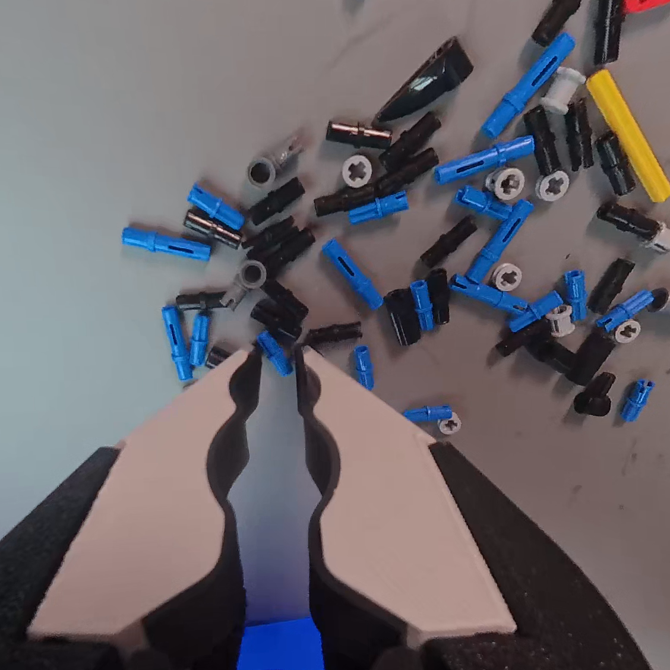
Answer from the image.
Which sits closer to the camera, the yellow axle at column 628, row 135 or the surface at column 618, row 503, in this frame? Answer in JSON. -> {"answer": "yellow axle at column 628, row 135"}
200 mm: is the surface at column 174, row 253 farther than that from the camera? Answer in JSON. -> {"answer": false}
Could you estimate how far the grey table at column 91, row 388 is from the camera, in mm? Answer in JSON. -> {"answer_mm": 151}
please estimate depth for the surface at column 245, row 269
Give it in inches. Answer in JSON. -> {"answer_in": 5.4}
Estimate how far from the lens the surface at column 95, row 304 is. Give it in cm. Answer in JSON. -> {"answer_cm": 14.1}
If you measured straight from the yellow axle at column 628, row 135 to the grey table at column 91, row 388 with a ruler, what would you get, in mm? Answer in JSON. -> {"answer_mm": 168}
